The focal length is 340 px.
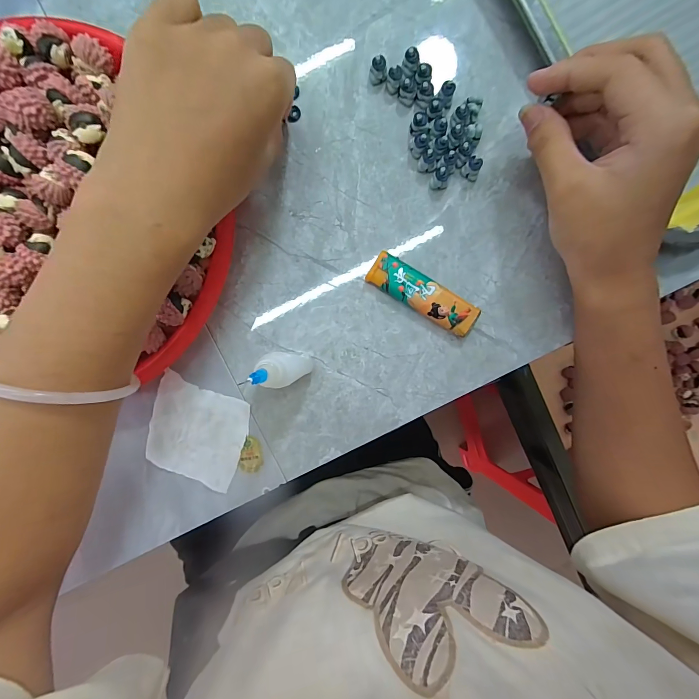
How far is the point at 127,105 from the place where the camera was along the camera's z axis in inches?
5.64

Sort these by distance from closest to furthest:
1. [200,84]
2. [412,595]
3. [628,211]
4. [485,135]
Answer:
[200,84]
[628,211]
[412,595]
[485,135]

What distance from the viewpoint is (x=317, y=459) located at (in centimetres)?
24.3

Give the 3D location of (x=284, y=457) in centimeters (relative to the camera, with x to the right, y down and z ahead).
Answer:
(-4.6, 7.7, 24.2)

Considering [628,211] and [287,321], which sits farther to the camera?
[287,321]

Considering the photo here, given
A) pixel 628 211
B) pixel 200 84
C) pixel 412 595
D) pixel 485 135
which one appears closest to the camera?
pixel 200 84

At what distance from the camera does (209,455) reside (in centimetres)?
24.2

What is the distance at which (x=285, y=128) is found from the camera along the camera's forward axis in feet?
0.769

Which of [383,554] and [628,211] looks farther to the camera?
[383,554]

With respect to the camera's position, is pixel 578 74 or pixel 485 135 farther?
pixel 485 135

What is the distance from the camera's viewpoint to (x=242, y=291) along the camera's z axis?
0.239 metres

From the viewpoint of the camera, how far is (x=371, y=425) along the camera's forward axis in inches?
9.49

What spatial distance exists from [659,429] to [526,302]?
4.51 inches

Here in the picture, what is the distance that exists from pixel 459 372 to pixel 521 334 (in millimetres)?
50

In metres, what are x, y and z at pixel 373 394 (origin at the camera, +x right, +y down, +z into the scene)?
(0.017, 0.032, 0.240)

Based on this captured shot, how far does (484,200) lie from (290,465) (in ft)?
0.750

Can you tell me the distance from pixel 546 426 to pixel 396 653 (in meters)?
0.318

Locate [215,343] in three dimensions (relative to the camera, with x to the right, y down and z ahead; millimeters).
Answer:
(-95, -4, 241)

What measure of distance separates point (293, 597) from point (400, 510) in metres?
0.125

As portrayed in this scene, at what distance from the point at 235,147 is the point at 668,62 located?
0.203m

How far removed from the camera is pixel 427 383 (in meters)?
0.240

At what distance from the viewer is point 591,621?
0.183m

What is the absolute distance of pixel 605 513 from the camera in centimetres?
25.8
